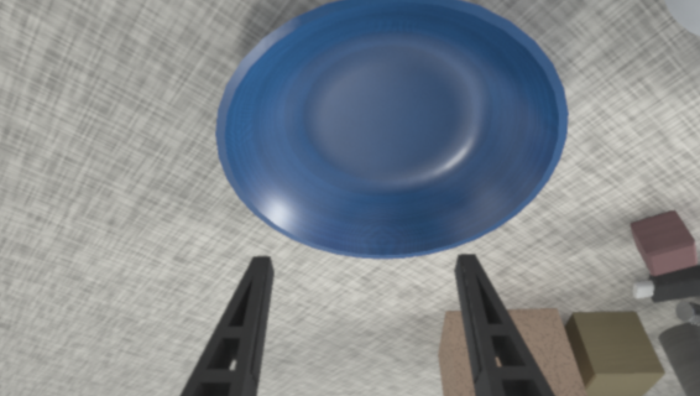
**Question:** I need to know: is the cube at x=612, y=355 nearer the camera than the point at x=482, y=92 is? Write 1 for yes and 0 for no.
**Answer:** 0

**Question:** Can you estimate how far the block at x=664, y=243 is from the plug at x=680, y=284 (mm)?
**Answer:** I get 57 millimeters.

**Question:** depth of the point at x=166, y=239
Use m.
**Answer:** It's about 0.243 meters away.

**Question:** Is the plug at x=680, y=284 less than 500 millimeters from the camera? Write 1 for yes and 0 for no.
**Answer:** 1

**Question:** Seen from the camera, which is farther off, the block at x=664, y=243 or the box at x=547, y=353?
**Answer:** The box, I'd say.

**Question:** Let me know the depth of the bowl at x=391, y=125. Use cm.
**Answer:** About 18.2 centimeters.

